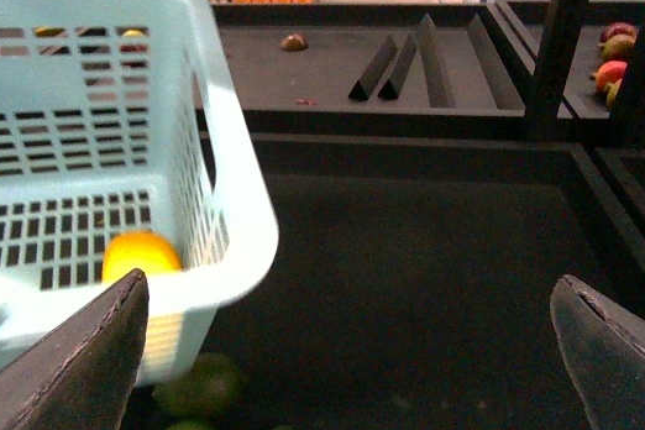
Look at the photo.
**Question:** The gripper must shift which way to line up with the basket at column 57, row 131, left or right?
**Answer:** left

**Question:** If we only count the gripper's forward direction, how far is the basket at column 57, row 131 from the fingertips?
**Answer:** I'd say 30.0 centimeters.

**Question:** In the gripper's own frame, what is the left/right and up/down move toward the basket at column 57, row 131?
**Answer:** It's 22.0 centimeters to the left and 10.1 centimeters down in the gripper's frame.

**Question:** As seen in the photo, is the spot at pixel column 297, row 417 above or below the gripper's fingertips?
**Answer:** The spot at pixel column 297, row 417 appears below the gripper's fingertips in the photo.

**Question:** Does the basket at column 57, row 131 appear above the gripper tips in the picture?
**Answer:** Yes.

